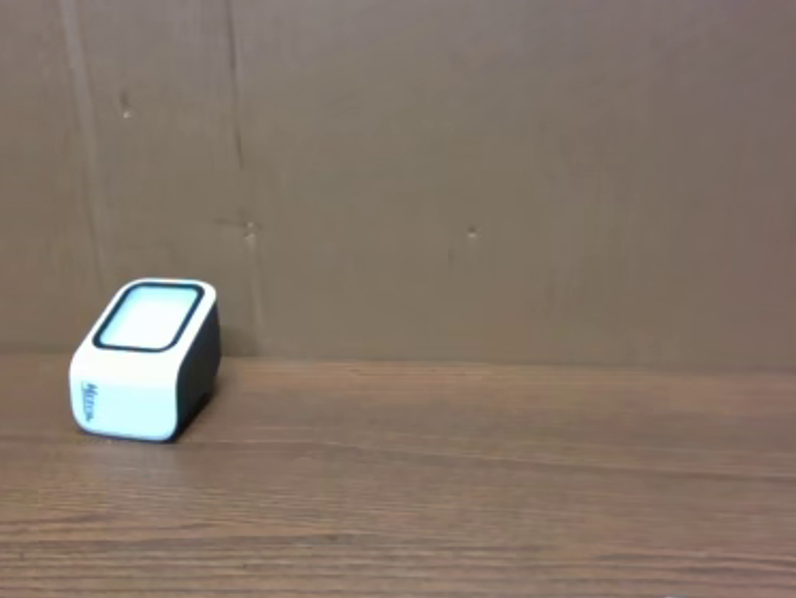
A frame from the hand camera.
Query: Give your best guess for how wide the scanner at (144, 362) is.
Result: 11.9 centimeters
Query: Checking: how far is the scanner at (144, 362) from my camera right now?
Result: 50.7 centimeters
